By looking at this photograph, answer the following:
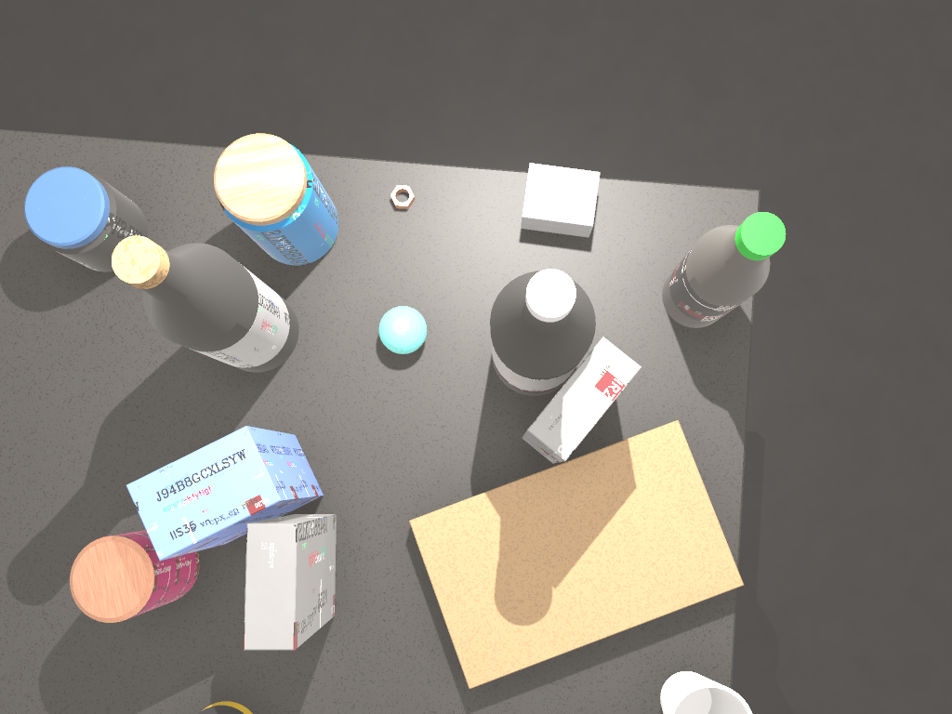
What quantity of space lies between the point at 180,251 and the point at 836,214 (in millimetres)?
1362

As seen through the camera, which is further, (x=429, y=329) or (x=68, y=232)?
(x=429, y=329)

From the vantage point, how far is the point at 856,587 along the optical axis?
1.65m

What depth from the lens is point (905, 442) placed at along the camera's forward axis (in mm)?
1679

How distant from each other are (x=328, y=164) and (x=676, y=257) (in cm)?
33.4

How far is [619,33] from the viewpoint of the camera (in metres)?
1.78

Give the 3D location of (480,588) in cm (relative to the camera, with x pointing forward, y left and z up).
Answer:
(82.7, -0.4, -19.7)

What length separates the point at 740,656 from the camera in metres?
1.64

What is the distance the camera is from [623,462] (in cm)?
83.7

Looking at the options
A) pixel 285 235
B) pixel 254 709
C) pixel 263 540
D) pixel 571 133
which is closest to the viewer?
pixel 263 540

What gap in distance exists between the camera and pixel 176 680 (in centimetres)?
85.6

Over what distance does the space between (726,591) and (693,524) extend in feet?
0.20

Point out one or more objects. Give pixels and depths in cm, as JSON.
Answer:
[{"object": "nut", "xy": [403, 190], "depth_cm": 89.7}, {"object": "box", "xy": [560, 200], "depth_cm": 85.5}]

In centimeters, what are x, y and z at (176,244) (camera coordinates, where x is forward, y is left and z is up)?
(90.3, 27.9, 10.4)

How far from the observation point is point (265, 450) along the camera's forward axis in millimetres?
731

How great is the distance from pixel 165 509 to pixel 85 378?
246 millimetres

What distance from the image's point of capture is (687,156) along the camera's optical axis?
174.8 cm

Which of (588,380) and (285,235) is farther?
(285,235)
